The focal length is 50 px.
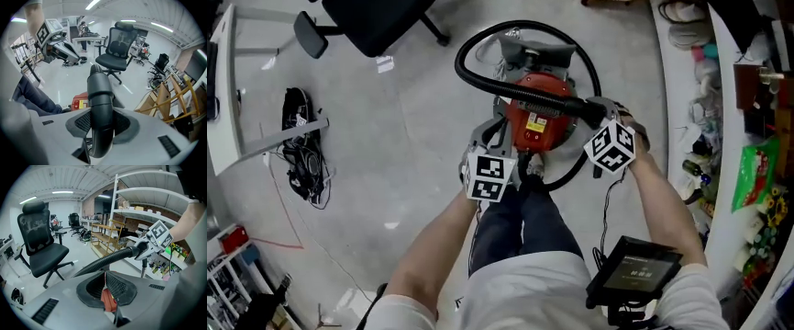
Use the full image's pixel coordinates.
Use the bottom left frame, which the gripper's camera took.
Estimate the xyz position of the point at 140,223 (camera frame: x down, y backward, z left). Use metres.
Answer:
(-0.606, -1.012, -0.915)

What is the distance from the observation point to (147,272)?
2.051 ft

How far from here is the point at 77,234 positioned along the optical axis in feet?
7.736

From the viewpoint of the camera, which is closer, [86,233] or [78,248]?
[78,248]

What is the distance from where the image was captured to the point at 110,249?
1.146m

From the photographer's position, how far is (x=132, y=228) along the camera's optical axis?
123.0 centimetres

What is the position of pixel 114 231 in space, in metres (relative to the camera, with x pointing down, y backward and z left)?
(-0.528, -1.662, -0.363)

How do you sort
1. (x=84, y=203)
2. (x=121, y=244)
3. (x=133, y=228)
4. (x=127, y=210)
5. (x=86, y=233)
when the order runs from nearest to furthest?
(x=127, y=210) < (x=121, y=244) < (x=133, y=228) < (x=86, y=233) < (x=84, y=203)

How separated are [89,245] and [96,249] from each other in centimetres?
55.3

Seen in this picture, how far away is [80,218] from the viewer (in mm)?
2498

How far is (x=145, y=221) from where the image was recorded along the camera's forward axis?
0.915m

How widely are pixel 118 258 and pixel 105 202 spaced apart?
66.27 inches

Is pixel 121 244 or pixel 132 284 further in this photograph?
pixel 121 244

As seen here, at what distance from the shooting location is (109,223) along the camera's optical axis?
1007 mm

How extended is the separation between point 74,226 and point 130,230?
87.34 inches

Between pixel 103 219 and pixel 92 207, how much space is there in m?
1.500

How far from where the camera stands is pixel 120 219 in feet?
4.635
